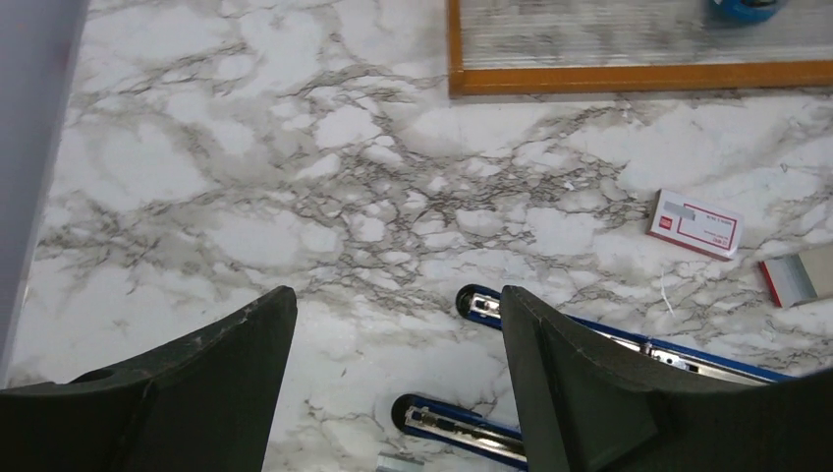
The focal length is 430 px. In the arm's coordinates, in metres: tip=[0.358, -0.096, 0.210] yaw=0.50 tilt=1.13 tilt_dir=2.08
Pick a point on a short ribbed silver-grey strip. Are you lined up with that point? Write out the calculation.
Short ribbed silver-grey strip: at (794, 287)
Spot straight below the gripper: (416, 327)
Gap right in the image ≈ 0.295 m
Gap up in the image ≈ 0.026 m
Image right, in the arm's axes = (cos(yaw), sin(yaw)) = (cos(0.50), sin(0.50)) = (0.878, 0.479)
Image up, in the arm's axes = (-sin(yaw), cos(yaw)) = (-0.479, 0.878)
Move = gap right × image right + gap up × image up = 0.295 × (0.878, 0.479) + 0.026 × (-0.479, 0.878) = (0.247, 0.164) m
Goal = tip + move = (0.358, -0.096) + (0.247, 0.164) = (0.605, 0.068) m
Distance to move = √(0.247² + 0.164²) = 0.296 m
Lined up (within 0.02 m)? 0.296 ≥ 0.02, so no
